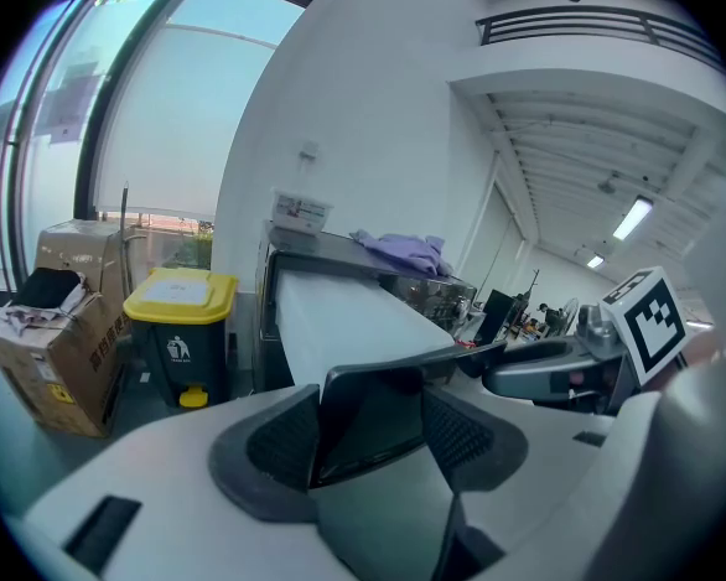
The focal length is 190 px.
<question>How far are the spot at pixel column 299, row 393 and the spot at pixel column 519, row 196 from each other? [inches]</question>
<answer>Roughly 158.2 in.</answer>
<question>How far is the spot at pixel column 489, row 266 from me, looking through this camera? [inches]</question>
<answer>I'd estimate 127.5 in.</answer>
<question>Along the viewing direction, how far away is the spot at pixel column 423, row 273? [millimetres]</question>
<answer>Looks like 421 mm.</answer>
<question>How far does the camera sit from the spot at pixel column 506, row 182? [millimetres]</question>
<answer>I'd say 2156 mm.</answer>
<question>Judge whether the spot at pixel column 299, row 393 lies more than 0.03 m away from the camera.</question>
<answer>yes</answer>
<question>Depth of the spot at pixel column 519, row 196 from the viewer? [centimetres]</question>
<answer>Estimated at 247.4 cm.</answer>
